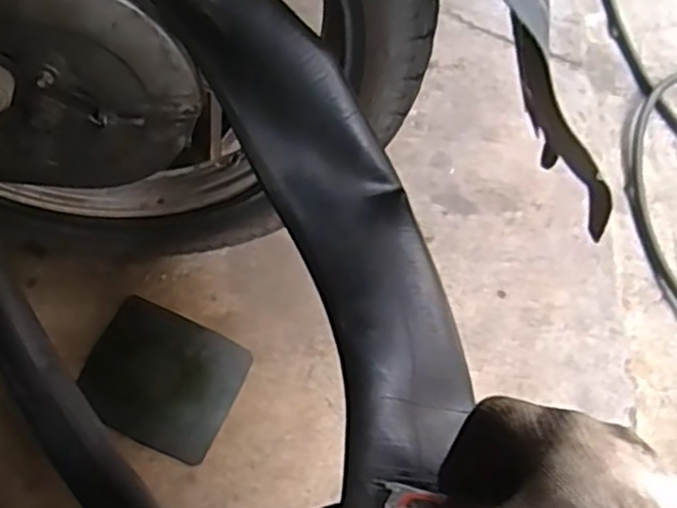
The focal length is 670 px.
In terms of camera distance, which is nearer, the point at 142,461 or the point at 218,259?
the point at 142,461

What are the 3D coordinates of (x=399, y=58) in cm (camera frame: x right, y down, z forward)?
(4.1, -14.4, 54.0)

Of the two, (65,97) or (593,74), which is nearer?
(65,97)

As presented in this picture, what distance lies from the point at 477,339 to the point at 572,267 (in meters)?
0.176

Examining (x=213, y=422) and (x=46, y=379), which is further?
(x=213, y=422)

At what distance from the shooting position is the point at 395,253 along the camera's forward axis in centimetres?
41.4

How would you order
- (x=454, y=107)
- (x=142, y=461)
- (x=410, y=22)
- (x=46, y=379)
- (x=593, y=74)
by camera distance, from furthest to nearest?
(x=593, y=74) > (x=454, y=107) > (x=142, y=461) > (x=46, y=379) > (x=410, y=22)

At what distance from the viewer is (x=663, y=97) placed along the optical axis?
1.165 metres

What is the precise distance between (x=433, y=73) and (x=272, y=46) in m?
0.712

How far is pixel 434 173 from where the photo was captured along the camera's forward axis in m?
0.973

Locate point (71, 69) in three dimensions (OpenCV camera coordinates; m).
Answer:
(-0.191, -0.131, 0.468)

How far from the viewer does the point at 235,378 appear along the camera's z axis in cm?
73.5

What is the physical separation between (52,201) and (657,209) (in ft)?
2.676

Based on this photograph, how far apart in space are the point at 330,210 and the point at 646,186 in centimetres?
75.4

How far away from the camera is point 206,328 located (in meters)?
0.767

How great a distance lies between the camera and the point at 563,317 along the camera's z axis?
2.859ft

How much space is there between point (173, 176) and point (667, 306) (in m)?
0.647

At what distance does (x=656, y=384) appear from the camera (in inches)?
33.83

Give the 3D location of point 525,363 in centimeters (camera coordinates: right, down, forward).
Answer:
(21.1, 13.1, 82.4)

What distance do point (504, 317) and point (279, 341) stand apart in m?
0.280

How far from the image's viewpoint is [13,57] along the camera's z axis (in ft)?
1.474

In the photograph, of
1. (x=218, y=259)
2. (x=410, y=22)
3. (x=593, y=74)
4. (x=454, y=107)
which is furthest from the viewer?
(x=593, y=74)

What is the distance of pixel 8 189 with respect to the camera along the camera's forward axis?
688mm
